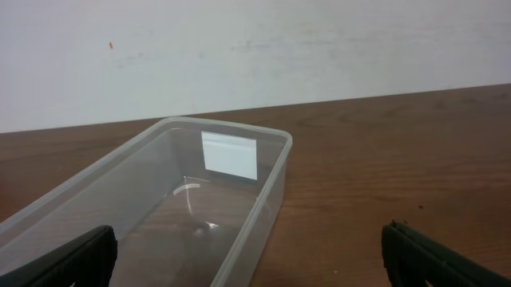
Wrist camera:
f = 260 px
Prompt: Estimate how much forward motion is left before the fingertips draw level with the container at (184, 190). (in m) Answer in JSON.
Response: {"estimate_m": 0.236}

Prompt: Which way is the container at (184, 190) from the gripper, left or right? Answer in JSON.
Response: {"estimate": "left"}

